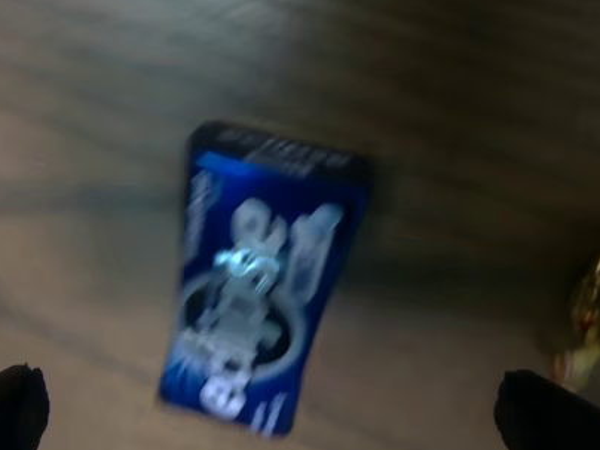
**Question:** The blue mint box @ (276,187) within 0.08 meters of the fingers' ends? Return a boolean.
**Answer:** true

